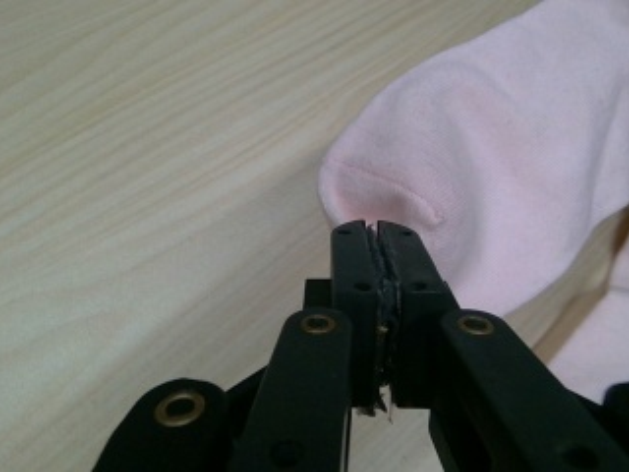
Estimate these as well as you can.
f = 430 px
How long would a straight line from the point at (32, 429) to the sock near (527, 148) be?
The sock near (527, 148) lies at a distance from the point at (32, 429) of about 18.3 centimetres.
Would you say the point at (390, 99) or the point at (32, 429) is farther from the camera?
As for the point at (390, 99) and the point at (32, 429), the farther away is the point at (32, 429).
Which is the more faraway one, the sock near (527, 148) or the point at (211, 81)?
Measured from the camera, the farther of the sock near (527, 148) and the point at (211, 81) is the point at (211, 81).
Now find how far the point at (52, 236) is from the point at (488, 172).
The point at (488, 172) and the point at (52, 236) sit about 16.5 centimetres from each other.
